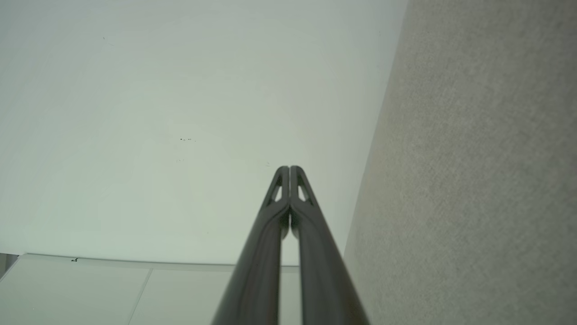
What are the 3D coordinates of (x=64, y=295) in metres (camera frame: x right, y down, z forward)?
(-0.798, 0.485, 0.740)

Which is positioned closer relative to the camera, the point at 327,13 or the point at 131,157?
the point at 327,13

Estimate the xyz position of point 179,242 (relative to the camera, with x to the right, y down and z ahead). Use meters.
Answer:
(-0.440, 0.334, 0.891)

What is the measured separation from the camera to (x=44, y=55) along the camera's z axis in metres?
0.533

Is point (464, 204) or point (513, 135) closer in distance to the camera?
point (513, 135)

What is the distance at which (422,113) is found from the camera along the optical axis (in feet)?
0.783

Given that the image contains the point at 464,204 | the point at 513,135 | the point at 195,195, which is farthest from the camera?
the point at 195,195

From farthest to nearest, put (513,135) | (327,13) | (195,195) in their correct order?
(195,195) → (327,13) → (513,135)

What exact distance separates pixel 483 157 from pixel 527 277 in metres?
0.081

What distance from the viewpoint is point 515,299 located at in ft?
0.437

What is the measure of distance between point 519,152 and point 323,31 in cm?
47.0

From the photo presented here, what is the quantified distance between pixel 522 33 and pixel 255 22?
0.489m

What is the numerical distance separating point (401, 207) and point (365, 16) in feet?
1.387

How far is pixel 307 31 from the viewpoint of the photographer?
0.502m

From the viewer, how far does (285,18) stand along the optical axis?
0.491 meters

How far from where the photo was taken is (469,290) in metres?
0.170

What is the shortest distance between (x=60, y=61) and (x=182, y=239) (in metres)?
0.686

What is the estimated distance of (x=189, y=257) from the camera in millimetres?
937

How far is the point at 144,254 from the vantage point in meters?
0.933

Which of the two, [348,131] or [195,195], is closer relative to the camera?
[348,131]

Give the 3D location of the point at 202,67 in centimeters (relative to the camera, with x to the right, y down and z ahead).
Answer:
(-21.7, -23.4, 56.0)

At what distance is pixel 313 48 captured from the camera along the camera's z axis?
0.522m

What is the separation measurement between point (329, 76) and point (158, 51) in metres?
0.427
